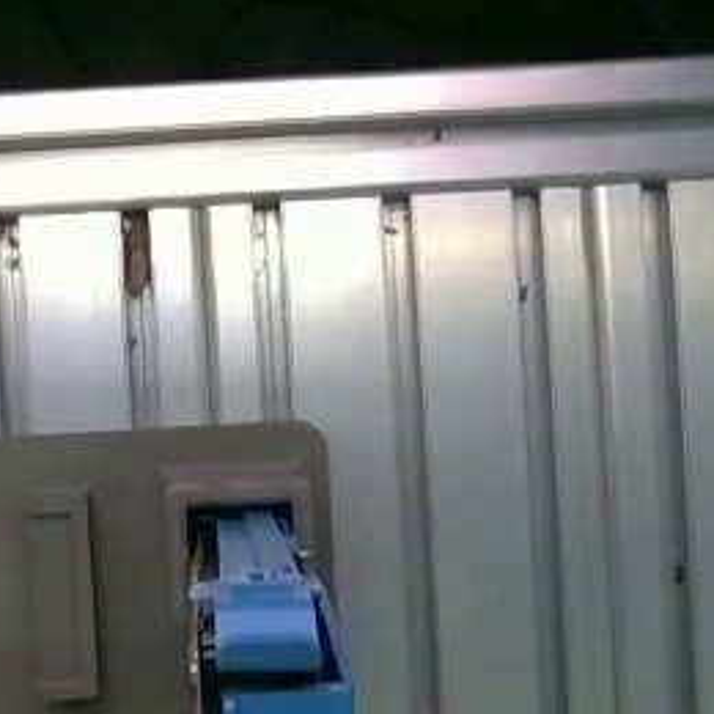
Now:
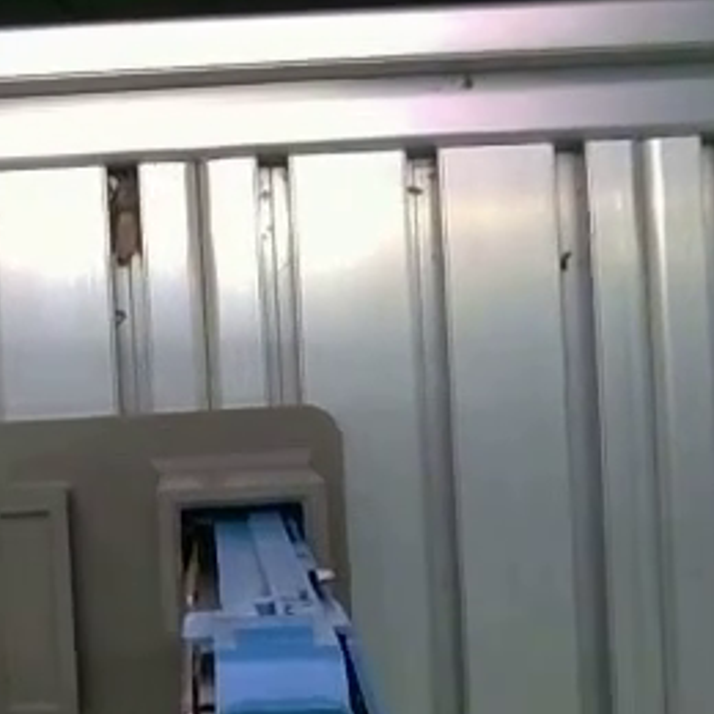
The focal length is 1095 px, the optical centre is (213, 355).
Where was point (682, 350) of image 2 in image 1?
[626, 370]
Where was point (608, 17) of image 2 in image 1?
[560, 80]
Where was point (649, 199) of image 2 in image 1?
[596, 239]
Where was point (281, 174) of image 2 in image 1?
[274, 217]
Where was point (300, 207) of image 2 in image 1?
[290, 246]
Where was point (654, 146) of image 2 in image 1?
[601, 193]
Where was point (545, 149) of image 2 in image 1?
[505, 195]
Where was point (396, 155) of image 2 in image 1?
[374, 200]
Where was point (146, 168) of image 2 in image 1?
[156, 213]
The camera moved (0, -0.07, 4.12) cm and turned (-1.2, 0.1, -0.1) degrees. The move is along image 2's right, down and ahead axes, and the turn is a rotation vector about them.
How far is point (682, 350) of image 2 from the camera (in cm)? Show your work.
In image 1: (626, 370)
Lens distortion: small
With the camera's turn undone = (626, 370) rotated by (1.2, -0.1, 0.1) degrees = (624, 348)
Shift in x = 624 - 682 = -58 px
Pixels from centre = 624 - 213 = 411 px
Depth = (focal length * move right - pixels from centre * move ahead) / shift = (1095 * 0 - 411 * 4.12) / (-58) = (0 - 1693.32) / (-58) = -1693.32 / (-58) = 29.2 cm
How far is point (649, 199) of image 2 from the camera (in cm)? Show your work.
In image 1: (596, 239)
Lens distortion: small
With the camera's turn undone = (596, 239) rotated by (1.2, -0.1, 0.1) degrees = (595, 217)
Shift in x = 595 - 649 = -54 px
Pixels from centre = 595 - 213 = 382 px
Depth = (focal length * move right - pixels from centre * move ahead) / shift = (1095 * 0 - 382 * 4.12) / (-54) = (0 - 1573.84) / (-54) = -1573.84 / (-54) = 29.1 cm
